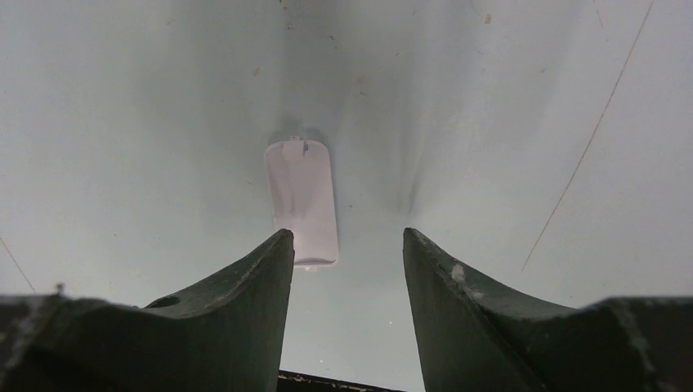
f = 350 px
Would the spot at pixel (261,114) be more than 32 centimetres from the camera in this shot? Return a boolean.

False

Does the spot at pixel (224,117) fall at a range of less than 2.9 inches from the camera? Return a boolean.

False

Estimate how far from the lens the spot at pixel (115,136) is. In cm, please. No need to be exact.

About 15 centimetres.

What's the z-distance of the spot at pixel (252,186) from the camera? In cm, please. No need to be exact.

About 16 centimetres.

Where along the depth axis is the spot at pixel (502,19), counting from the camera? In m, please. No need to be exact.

About 0.13 metres.

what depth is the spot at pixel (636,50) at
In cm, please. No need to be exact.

About 13 centimetres.

